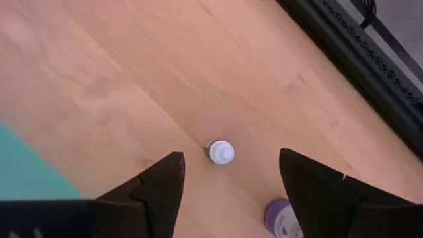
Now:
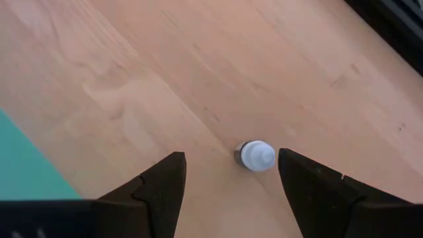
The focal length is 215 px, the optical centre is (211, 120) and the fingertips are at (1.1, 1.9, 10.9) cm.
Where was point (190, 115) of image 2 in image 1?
[168, 119]
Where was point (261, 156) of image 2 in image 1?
[225, 153]
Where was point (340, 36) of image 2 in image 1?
[290, 50]
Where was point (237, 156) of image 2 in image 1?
[207, 152]
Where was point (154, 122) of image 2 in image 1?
[137, 126]
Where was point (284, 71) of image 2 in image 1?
[245, 81]
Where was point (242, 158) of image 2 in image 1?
[209, 154]
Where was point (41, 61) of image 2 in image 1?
[32, 75]
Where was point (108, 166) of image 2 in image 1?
[99, 165]
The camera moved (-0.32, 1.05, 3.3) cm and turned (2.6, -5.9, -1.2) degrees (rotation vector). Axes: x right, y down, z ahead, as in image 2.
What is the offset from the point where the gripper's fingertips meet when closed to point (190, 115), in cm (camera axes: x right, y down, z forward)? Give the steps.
Match in image 1: (168, 119)
Lens distortion: small
Without the rotation = (168, 119) rotated by (-2.6, 5.9, 1.2) degrees = (191, 128)
Parallax in y = 128 − 115 = 13 px
Pixels from centre = 128 − 120 = 8 px
Depth = (focal length × move down − pixels from centre × move ahead) / parallax = (215 × 1.05 − 8 × 3.3) / 13 = (225.75 − 26.4) / 13 = 199.35 / 13 = 15.3 cm
Right of the camera = (x − centre x) × depth / focal length = (190 − 211) × 15.3 / 215 = -1.5 cm
Down from the camera = (y − centre y) × depth / focal length = (115 − 120) × 15.3 / 215 = -0.4 cm
From the fingertips = (right, down, depth) − fingertips = (-1.5, -0.4, 15.3) − (1.1, 1.9, 10.9) = (-2.6, -2.3, 4.4) cm
Would the fingertips close on that exact spot? no
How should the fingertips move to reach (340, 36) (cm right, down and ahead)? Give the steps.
Match in image 1: (290, 50)
Lens distortion: small
Without the rotation = (290, 50) rotated by (-2.6, 5.9, 1.2) degrees = (316, 60)
Parallax in x = 316 − 340 = -24 px
Pixels from centre = 316 − 211 = 105 px
Depth = (focal length × move right − pixels from centre × move ahead) / parallax = (215 × (-0.32) − 105 × 3.3) / (-24) = (-68.8 − 346.5) / (-24) = -415.3 / (-24) = 17.3 cm
Right of the camera = (x − centre x) × depth / focal length = (340 − 211) × 17.3 / 215 = 10.4 cm
Down from the camera = (y − centre y) × depth / focal length = (36 − 120) × 17.3 / 215 = -6.8 cm
From the fingertips = (right, down, depth) − fingertips = (10.4, -6.8, 17.3) − (1.1, 1.9, 10.9) = (9.3, -8.7, 6.4) cm
Would the fingertips close on that exact spot? no
